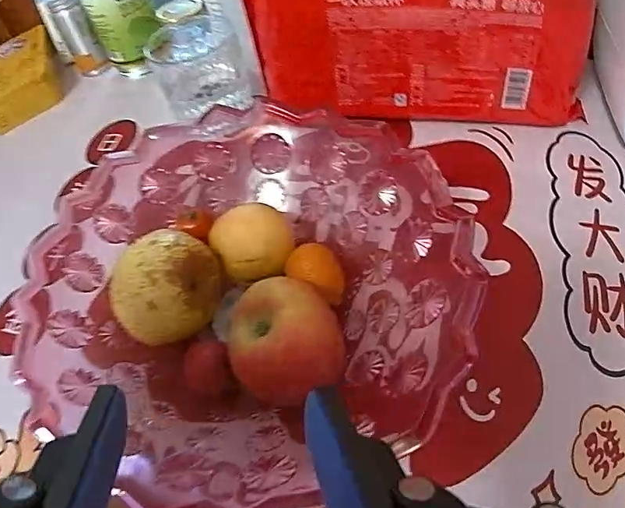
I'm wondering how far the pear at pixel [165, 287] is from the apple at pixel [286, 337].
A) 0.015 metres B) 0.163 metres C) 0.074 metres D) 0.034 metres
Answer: C
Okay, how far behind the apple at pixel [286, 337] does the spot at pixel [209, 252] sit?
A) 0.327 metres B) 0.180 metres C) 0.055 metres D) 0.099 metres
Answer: C
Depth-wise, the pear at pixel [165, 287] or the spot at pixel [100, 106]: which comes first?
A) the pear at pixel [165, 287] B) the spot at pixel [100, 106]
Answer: A
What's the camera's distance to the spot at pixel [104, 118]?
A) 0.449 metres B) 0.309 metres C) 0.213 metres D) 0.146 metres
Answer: A
